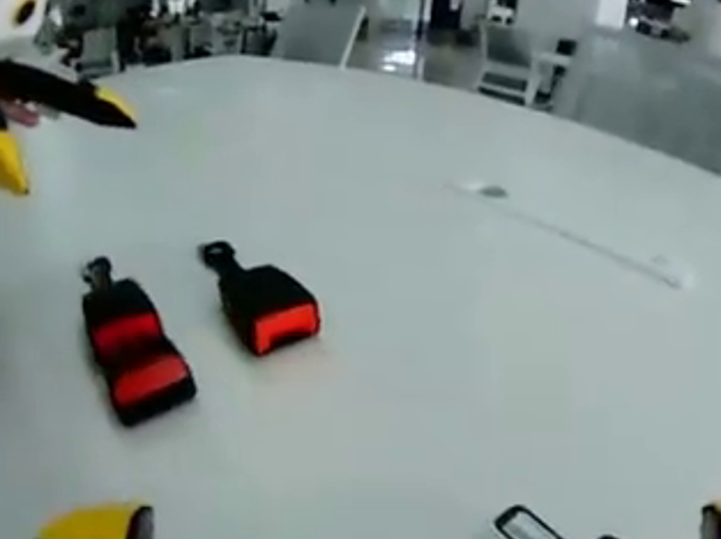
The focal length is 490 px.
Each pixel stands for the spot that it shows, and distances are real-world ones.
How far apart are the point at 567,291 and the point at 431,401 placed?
0.604 feet

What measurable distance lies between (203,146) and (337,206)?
0.979 feet

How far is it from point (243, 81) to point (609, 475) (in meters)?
1.22

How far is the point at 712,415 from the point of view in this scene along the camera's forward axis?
0.851 ft

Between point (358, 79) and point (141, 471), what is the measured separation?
1.21 metres

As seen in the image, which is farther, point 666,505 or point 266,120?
point 266,120

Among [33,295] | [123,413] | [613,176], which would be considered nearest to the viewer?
[123,413]

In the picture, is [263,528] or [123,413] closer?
[263,528]

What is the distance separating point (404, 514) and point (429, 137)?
65.8 centimetres

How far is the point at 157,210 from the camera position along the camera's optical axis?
19.14 inches

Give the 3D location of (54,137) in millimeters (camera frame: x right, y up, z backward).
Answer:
(-588, 257, -772)

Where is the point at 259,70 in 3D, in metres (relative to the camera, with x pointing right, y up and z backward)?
(-0.314, 0.602, -1.368)

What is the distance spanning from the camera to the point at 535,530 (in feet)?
0.62

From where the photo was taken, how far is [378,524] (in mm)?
205

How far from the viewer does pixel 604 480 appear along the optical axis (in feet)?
0.73

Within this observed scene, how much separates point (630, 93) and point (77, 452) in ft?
3.73

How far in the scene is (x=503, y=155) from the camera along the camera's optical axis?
71.0cm

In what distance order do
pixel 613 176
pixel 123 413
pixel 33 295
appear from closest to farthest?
pixel 123 413
pixel 33 295
pixel 613 176

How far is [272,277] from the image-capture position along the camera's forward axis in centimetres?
33.0

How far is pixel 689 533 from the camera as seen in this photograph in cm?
18.6

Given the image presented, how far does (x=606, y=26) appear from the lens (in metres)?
0.94

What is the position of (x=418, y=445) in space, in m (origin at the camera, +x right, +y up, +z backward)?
(0.030, -0.094, -0.246)

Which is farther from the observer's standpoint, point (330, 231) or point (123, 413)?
point (330, 231)
